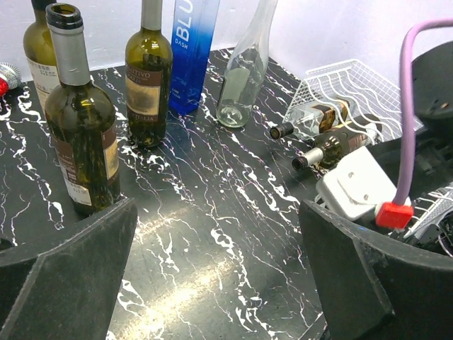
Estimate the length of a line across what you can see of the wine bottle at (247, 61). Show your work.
Real span ≈ 7.6 cm
Endpoints: (231, 56), (267, 67)
Span in the image = sqrt((267 - 231)^2 + (67 - 56)^2) = 38 px
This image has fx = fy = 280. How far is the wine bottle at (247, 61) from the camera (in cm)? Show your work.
Depth = focal length * real span / span in the image = 280 * 7.6 / 38 = 56.0 cm
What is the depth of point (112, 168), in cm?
37.5
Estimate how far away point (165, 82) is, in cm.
45.0
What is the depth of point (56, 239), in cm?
8.7
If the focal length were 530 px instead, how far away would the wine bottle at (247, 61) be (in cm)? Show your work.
Depth = focal length * real span / span in the image = 530 * 7.6 / 38 = 106.0 cm
